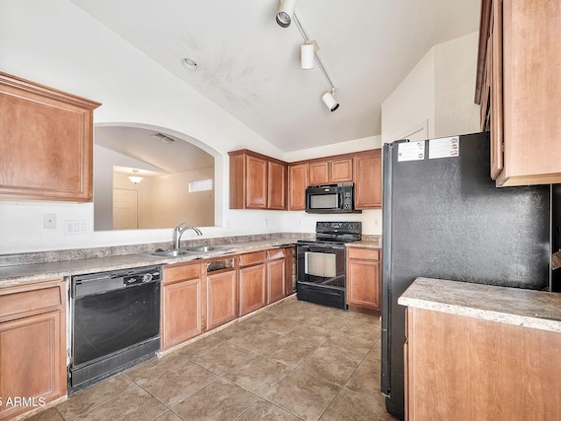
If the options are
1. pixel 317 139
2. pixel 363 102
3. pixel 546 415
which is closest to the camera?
pixel 546 415

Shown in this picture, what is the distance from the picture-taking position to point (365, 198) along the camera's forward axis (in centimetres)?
356

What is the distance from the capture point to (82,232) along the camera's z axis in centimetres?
233

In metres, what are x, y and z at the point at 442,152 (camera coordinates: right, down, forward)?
(0.94, -0.34, 1.41)

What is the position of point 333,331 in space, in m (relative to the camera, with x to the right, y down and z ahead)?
(0.60, 1.34, 2.74)

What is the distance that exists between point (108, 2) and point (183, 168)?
15.2 feet

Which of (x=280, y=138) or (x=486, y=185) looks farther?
(x=280, y=138)

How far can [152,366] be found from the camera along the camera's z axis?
219 cm

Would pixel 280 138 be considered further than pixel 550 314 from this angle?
Yes

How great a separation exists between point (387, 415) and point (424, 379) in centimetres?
80

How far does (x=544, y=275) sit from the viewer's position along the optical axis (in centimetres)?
116

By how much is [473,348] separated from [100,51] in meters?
3.64

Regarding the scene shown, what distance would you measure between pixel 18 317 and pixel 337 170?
3.58m

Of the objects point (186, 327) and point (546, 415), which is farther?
point (186, 327)

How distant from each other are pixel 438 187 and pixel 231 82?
8.94 feet

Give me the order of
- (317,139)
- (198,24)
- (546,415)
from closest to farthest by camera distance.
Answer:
(546,415) < (198,24) < (317,139)

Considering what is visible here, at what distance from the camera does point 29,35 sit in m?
2.13

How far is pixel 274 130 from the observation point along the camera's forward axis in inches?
162

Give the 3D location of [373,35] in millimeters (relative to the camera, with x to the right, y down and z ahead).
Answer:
(856, -1610, 2263)

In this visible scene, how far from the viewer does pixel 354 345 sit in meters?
2.45

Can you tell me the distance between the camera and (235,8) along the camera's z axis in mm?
2242

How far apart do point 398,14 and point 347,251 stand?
2.55 m

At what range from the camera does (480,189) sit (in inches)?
51.1
